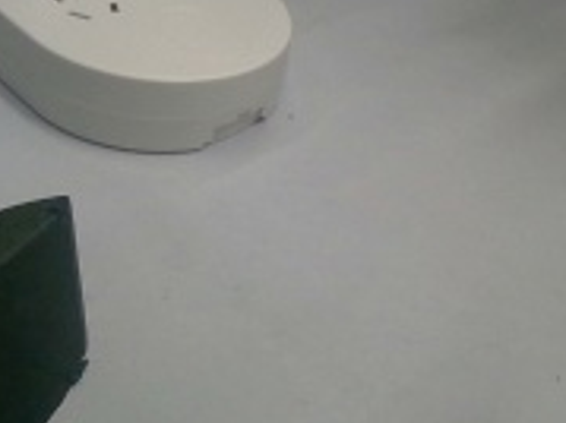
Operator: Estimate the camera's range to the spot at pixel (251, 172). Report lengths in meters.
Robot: 0.238 m
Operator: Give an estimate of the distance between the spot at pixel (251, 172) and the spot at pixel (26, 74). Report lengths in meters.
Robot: 0.080 m
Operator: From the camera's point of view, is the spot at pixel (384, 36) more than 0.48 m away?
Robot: nope
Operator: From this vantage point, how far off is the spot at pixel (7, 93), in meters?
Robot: 0.245 m
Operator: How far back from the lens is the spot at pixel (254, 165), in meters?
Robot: 0.241 m
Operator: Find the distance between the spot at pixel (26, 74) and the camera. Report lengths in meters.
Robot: 0.232 m
